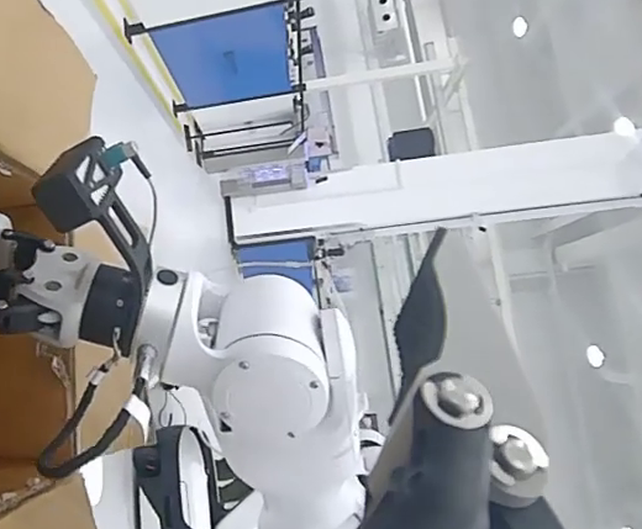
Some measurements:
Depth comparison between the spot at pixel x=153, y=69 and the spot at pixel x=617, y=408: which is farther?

the spot at pixel x=617, y=408

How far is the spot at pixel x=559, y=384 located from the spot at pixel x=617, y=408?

0.58 m

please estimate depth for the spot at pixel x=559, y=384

6.71 m

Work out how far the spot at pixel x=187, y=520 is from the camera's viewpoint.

2.81 m

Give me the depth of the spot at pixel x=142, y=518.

2.92 m

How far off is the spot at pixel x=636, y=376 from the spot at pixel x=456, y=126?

2.74 m

